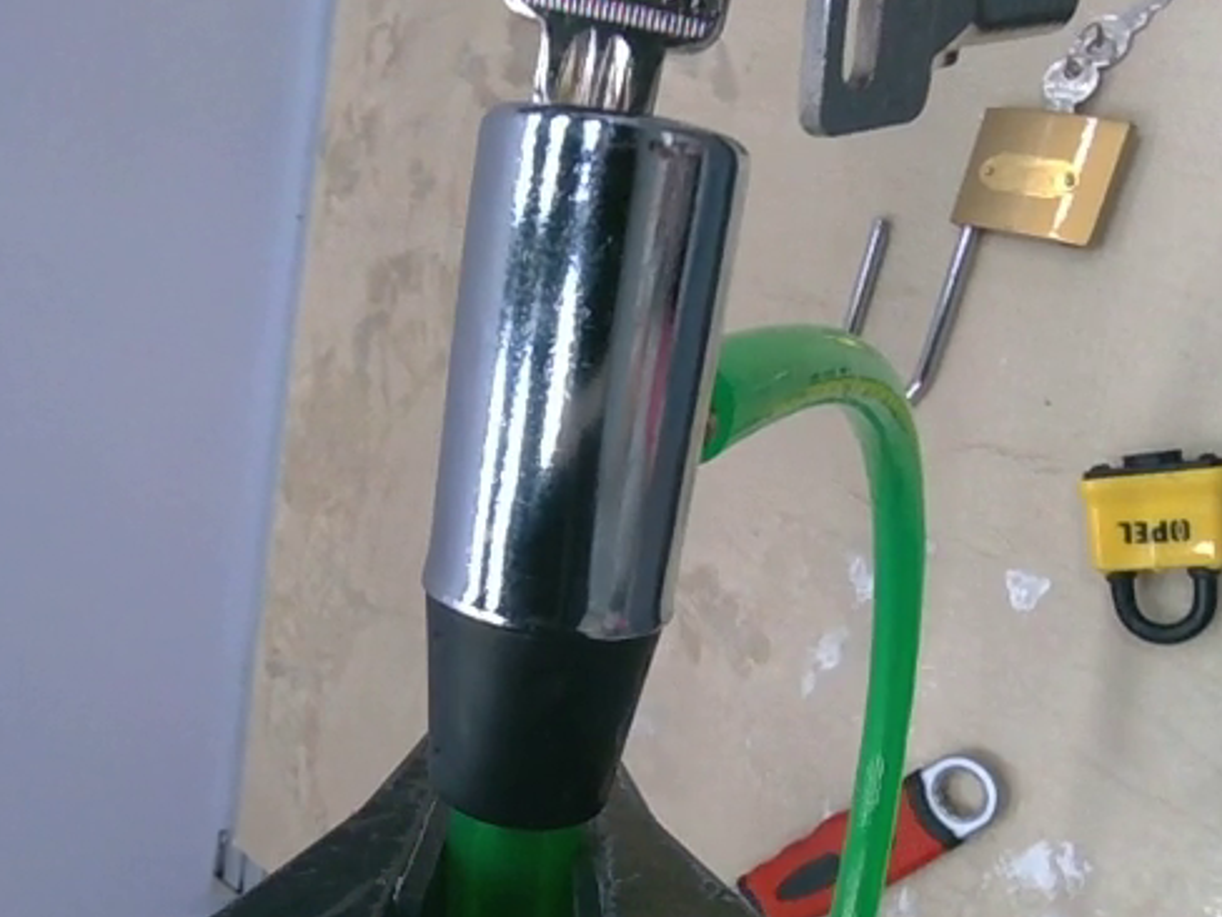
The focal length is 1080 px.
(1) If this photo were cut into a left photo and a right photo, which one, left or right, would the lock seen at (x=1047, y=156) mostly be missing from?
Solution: Left.
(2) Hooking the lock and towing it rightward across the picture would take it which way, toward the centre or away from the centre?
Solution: Away from the centre.
